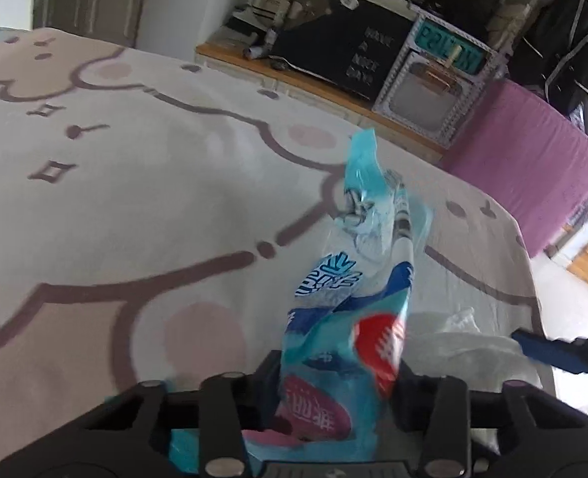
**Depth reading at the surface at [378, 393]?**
From where the picture was taken, the surface at [378, 393] is about 10.9cm away.

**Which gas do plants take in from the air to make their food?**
Carbon dioxide

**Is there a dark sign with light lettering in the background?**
Yes, there is a dark sign with light lettering near the top.

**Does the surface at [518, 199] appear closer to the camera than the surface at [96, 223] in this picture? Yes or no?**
No.

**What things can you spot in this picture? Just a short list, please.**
Crumpled wrapper, patterned cloth, black gripper, sign, pink object

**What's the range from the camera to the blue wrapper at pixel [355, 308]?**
The estimated depth of the blue wrapper at pixel [355, 308] from the camera is 12.8cm.

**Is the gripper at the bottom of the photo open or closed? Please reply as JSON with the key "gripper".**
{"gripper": "open"}

